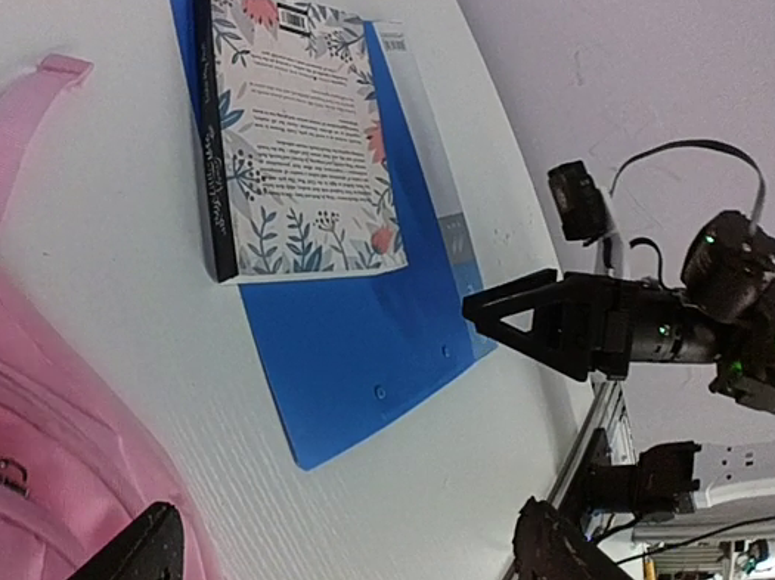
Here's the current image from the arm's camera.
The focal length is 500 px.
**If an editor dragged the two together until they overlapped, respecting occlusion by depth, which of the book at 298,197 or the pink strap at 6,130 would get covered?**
The book.

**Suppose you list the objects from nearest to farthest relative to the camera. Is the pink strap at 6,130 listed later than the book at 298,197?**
No.

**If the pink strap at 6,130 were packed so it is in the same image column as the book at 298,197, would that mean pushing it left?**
No.

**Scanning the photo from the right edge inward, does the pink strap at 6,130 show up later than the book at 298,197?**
Yes.

